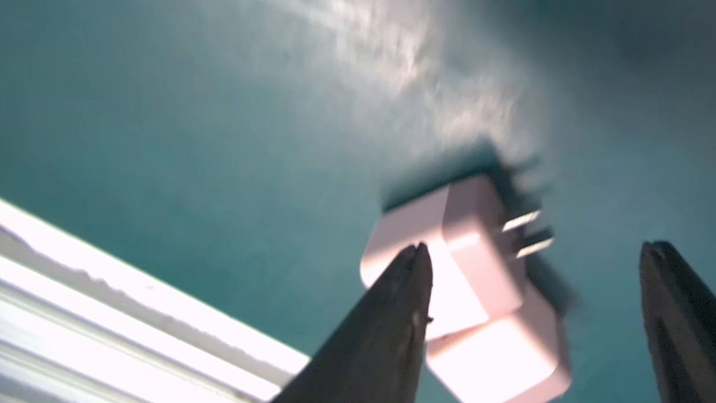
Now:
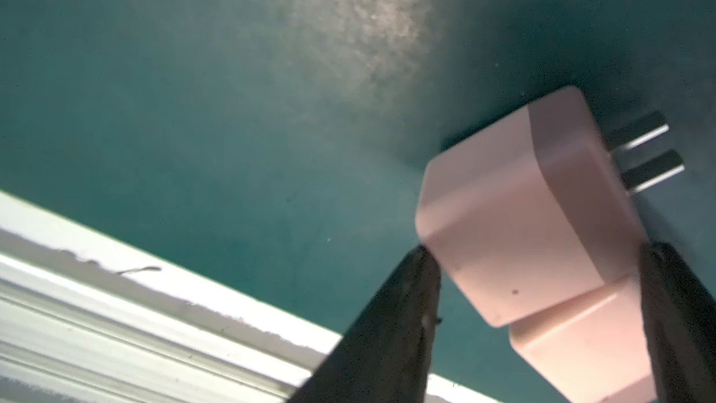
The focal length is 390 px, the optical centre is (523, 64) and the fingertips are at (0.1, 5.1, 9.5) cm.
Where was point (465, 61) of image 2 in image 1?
[411, 151]
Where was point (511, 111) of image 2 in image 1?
[438, 187]
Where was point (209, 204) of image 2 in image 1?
[206, 241]
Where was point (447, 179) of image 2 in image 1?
[386, 236]
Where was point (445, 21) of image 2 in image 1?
[397, 124]
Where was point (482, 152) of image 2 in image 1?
[414, 218]
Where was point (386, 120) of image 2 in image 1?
[348, 187]
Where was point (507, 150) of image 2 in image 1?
[430, 219]
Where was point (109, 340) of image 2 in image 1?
[101, 346]
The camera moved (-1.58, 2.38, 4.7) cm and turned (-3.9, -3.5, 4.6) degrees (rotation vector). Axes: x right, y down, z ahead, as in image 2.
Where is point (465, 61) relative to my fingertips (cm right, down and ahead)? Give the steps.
In image 1: (411, 151)
Lens distortion: small, but non-square pixels can throw off triangulation
Depth ≈ 10.1 cm
Right of the camera = (x - centre x) × depth / focal length = (465 - 523) × 10.1 / 390 = -1.5 cm
Down from the camera = (y - centre y) × depth / focal length = (61 - 64) × 10.1 / 390 = -0.1 cm
Offset = (right, down, depth) - fingertips = (-1.5, -0.1, 10.1) - (0.1, 5.1, 9.5) = (-1.6, -5.2, 0.6) cm
Between the fingers? no
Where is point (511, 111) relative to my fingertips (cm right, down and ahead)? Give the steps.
In image 1: (438, 187)
Lens distortion: small, but non-square pixels can throw off triangulation
Depth ≈ 10.7 cm
Right of the camera = (x - centre x) × depth / focal length = (511 - 523) × 10.7 / 390 = -0.3 cm
Down from the camera = (y - centre y) × depth / focal length = (111 - 64) × 10.7 / 390 = 1.3 cm
Offset = (right, down, depth) - fingertips = (-0.3, 1.3, 10.7) - (0.1, 5.1, 9.5) = (-0.4, -3.8, 1.2) cm
Between the fingers? no
